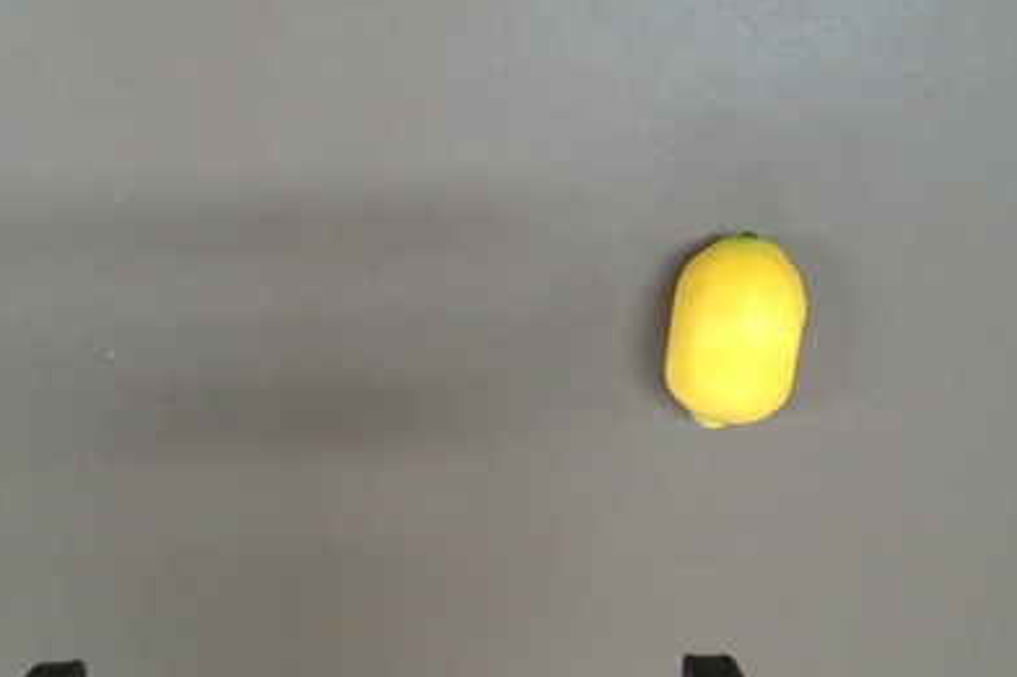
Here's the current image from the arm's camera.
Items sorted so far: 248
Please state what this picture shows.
The picture shows a single yellow lemon resting on a plain grey surface, with two dark tips visible at the bottom edge.
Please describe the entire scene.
A yellow lemon lies on the right side of an otherwise empty grey surface. Soft, dark shadows extend across the left side of the surface. Two black tips, likely belonging to a gripper, are visible along the bottom edge.
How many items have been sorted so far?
248 items
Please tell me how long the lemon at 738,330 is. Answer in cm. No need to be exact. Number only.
9
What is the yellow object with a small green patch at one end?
It appears to be a lemon, possibly an artificial one.
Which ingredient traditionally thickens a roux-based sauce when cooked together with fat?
Flour
